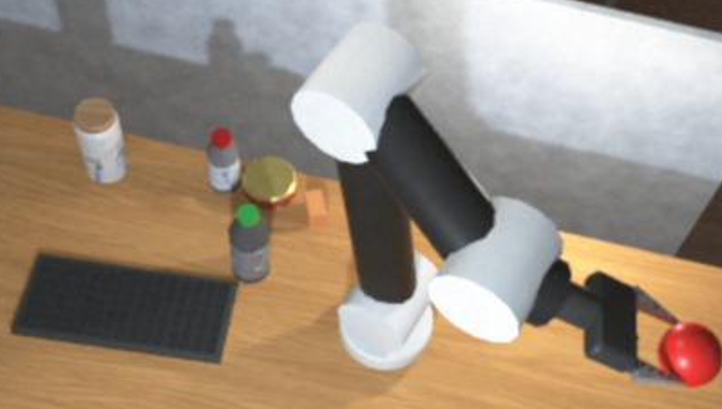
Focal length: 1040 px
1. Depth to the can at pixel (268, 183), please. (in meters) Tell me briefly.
Depth: 1.67 m.
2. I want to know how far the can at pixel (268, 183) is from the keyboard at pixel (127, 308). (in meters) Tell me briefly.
About 0.29 m.
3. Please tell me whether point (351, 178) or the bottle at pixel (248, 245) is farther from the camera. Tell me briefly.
I think the bottle at pixel (248, 245).
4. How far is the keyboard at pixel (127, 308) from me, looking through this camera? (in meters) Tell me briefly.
Close to 1.56 m.
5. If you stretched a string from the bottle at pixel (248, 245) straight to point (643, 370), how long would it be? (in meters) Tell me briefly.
Estimated: 0.61 m.
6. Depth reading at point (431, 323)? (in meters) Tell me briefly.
Roughly 1.56 m from the viewpoint.
